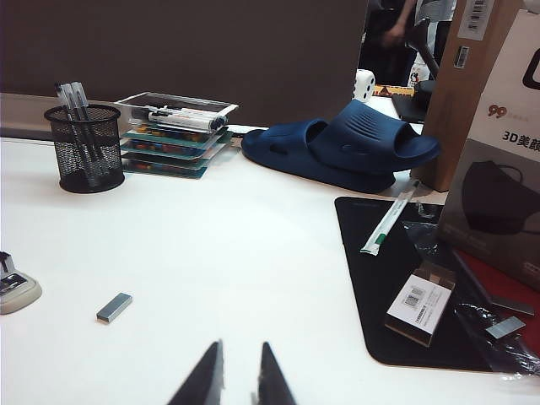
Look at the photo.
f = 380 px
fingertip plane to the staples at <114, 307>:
17 cm
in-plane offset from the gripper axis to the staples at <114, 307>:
left: 13 cm, then down: 16 cm
